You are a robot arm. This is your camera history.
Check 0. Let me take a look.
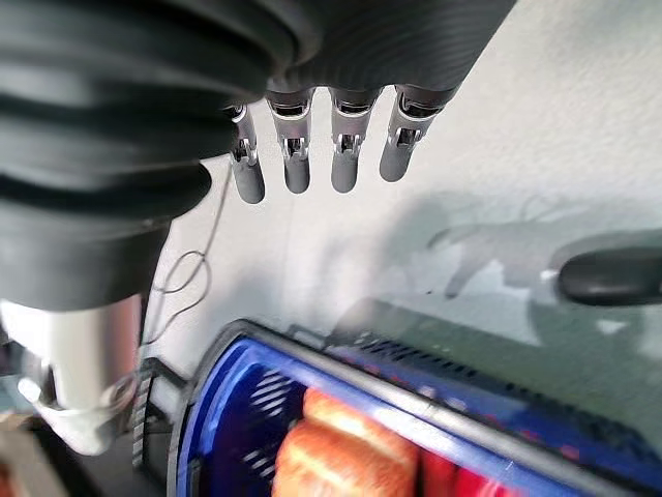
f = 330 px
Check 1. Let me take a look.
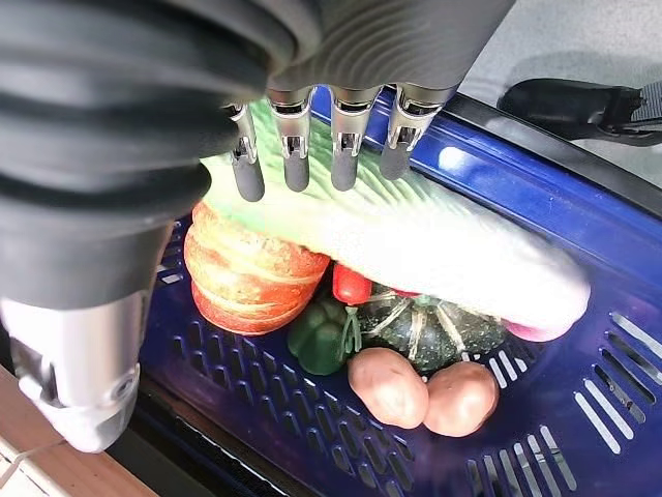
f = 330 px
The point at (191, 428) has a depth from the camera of 0.26 meters.
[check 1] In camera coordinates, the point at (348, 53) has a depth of 0.07 meters.
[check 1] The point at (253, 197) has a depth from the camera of 0.18 meters.
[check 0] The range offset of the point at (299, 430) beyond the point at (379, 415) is 0.11 meters.
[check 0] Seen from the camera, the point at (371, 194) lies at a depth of 0.63 meters.
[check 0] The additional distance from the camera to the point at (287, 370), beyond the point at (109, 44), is 0.24 meters.
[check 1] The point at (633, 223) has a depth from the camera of 0.18 meters.
